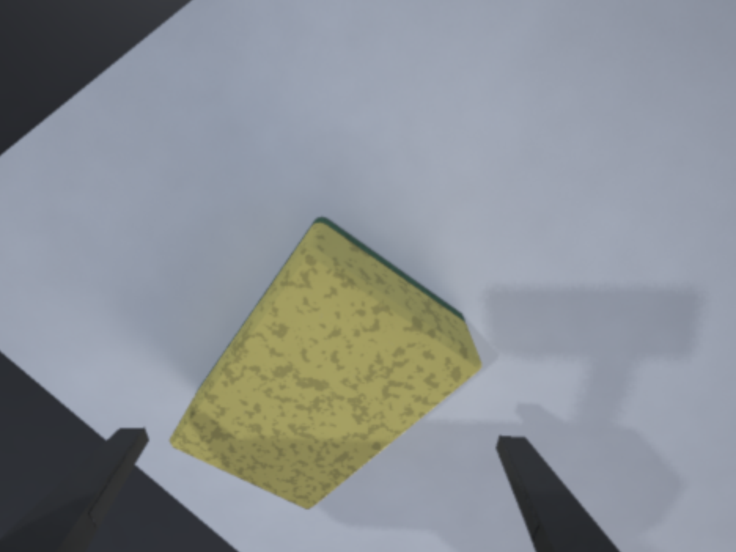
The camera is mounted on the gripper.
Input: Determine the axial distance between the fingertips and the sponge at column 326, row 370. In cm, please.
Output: 1.7 centimeters
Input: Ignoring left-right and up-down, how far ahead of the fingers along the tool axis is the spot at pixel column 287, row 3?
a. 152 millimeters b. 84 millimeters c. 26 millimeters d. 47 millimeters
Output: d
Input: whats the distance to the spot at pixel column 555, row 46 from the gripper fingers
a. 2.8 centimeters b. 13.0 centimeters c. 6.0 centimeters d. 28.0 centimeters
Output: b
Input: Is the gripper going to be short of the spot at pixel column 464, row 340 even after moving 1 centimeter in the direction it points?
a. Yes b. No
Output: a
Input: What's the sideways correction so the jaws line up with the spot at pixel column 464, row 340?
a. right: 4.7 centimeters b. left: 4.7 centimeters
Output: a
